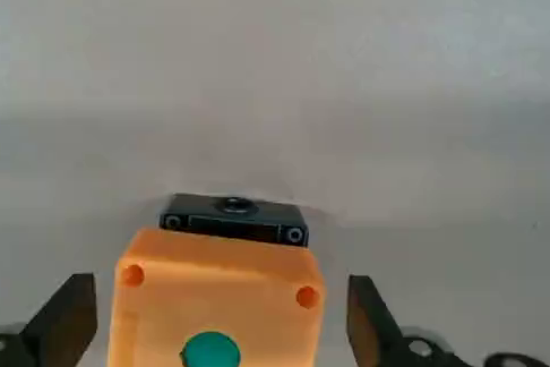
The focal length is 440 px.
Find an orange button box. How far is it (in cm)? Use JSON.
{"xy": [217, 316], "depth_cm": 15.5}
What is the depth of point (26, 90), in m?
0.226
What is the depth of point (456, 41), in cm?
22.3
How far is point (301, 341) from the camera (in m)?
0.157
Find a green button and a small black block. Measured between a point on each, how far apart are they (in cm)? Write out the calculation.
Green button: pixel (213, 358), depth: about 15.6 cm
Small black block: pixel (233, 219), depth: about 20.3 cm
Gap in the image plane: about 4.2 cm
Depth gap = 20.3 - 15.6 = 4.7 cm
Straight-line distance = sqrt(gap in the image plane^2 + depth gap^2) = sqrt(4.2^2 + 4.7^2) = 6.3 cm
